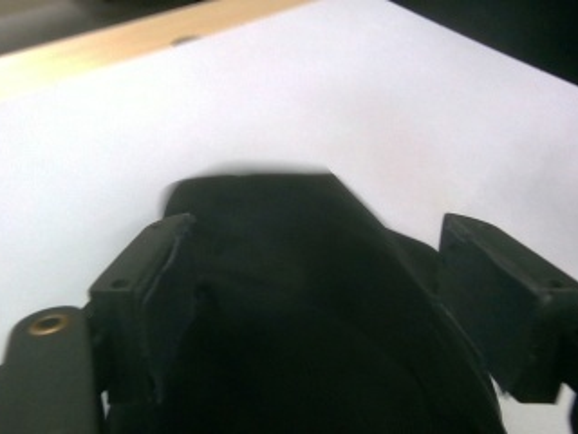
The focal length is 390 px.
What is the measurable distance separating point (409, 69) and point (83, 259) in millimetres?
338

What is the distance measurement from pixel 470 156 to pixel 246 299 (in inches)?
8.88

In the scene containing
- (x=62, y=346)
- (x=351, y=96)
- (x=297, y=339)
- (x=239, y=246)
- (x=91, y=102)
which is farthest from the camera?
(x=351, y=96)

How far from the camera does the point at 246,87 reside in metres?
0.340

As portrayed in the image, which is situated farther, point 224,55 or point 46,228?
point 224,55

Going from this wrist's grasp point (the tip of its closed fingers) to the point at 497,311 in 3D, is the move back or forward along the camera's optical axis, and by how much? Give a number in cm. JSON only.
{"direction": "back", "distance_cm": 3.4}

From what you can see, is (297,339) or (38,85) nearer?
(297,339)

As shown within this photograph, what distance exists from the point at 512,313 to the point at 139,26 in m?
0.468

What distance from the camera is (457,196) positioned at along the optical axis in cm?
28.7

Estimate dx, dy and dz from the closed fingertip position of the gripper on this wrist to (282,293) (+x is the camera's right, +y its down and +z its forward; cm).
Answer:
(-0.9, 3.1, 8.2)

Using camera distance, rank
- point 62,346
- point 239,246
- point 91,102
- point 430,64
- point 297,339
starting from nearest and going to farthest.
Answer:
point 62,346
point 297,339
point 239,246
point 91,102
point 430,64

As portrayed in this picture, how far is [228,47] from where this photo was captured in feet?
1.243

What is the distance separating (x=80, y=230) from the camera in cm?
22.6

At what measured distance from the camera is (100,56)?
37.9cm

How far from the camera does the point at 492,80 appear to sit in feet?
1.304

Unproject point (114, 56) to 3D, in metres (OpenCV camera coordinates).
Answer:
(-0.173, -0.158, 0.381)

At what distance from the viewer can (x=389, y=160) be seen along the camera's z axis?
0.990ft

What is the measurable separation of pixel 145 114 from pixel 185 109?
0.101 ft

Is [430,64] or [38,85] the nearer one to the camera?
[38,85]

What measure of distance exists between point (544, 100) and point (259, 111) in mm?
280

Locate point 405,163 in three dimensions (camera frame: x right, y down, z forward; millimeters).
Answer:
(89, -41, 302)

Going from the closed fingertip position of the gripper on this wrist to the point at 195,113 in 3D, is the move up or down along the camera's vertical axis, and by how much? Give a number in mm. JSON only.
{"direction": "up", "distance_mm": 90}

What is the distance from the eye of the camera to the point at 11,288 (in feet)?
0.650

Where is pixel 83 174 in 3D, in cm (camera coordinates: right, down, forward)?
(-13.6, -2.8, 25.4)

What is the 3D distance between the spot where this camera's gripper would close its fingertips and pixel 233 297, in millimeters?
93

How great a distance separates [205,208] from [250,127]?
97mm

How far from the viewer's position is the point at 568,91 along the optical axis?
1.311ft
